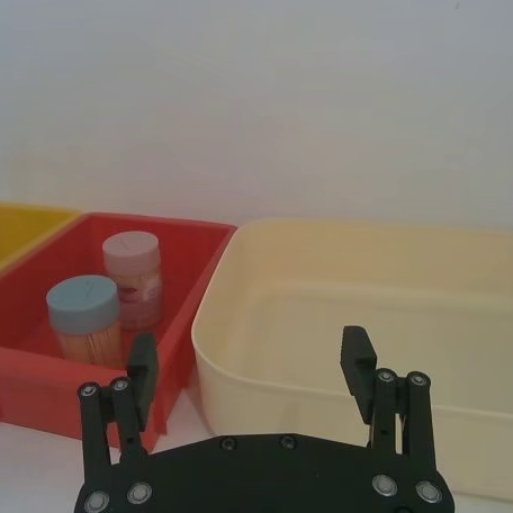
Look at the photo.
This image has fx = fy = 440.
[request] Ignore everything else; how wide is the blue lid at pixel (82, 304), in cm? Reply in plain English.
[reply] Approximately 4.6 centimetres.
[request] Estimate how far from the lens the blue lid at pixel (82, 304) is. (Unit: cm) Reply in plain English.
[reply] Looks like 30.4 centimetres.
